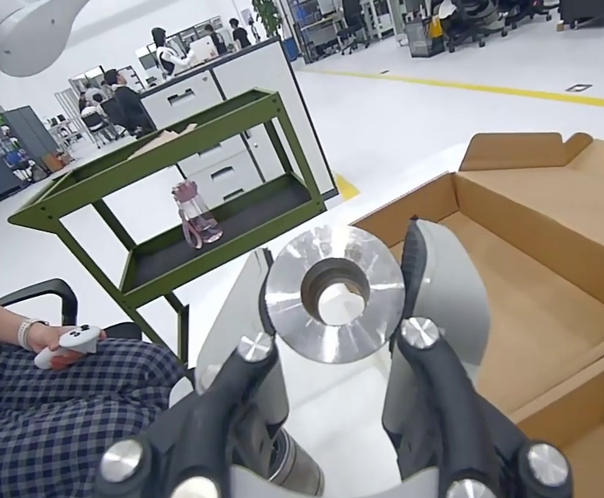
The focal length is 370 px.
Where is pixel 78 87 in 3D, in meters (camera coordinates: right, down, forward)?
(-3.397, -2.447, 5.901)

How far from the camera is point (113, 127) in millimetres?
5790

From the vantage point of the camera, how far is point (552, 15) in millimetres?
3756

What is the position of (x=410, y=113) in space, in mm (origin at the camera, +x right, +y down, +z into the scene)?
(834, -1075, 2845)

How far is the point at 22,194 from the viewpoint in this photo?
5.717 meters

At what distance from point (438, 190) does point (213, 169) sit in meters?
1.745

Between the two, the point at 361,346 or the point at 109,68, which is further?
the point at 109,68

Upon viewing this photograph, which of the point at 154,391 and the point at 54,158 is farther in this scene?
the point at 54,158

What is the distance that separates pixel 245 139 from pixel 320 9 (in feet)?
16.124

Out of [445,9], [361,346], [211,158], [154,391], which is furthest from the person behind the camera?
[445,9]

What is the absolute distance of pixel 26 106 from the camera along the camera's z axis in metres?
5.738

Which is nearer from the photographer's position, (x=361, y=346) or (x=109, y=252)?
(x=361, y=346)

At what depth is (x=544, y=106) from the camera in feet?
6.722

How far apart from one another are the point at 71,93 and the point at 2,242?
2.891m

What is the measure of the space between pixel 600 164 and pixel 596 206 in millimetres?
184

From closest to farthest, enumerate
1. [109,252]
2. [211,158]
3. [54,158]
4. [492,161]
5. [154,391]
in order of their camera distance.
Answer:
1. [492,161]
2. [154,391]
3. [211,158]
4. [109,252]
5. [54,158]

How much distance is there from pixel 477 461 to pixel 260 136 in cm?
211.8

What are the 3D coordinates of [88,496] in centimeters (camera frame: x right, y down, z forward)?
(-32.7, 37.6, 58.0)

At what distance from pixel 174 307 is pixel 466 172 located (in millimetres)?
1303

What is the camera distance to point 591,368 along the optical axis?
0.740 feet

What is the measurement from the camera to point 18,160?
5.562 meters

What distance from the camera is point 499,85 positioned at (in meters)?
2.632

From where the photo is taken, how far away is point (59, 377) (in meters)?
0.720
